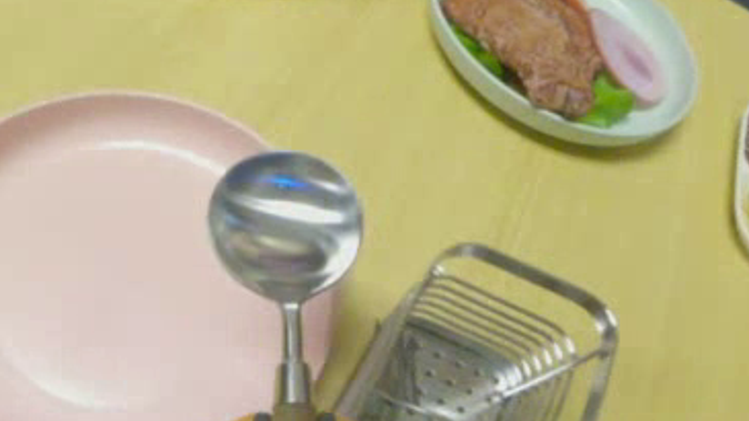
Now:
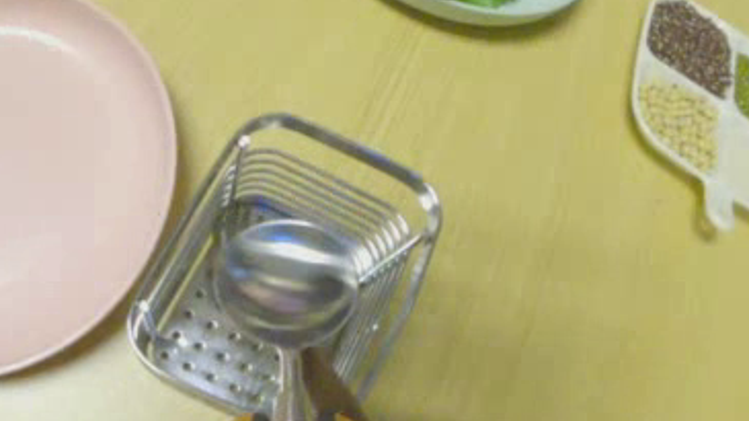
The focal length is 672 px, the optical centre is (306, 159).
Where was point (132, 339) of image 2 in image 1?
out of view
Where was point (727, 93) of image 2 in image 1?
out of view
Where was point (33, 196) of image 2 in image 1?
[183, 313]
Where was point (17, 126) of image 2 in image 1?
[163, 242]
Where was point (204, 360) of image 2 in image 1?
out of view
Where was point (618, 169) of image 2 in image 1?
[724, 276]
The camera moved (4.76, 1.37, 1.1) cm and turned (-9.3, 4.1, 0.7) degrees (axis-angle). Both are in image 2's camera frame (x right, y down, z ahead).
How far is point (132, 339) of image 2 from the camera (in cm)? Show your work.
In image 1: out of view, so can't triangulate
Estimated depth ≈ 26.4 cm
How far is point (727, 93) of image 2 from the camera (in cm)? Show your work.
In image 1: out of view, so can't triangulate
Estimated depth ≈ 37.9 cm
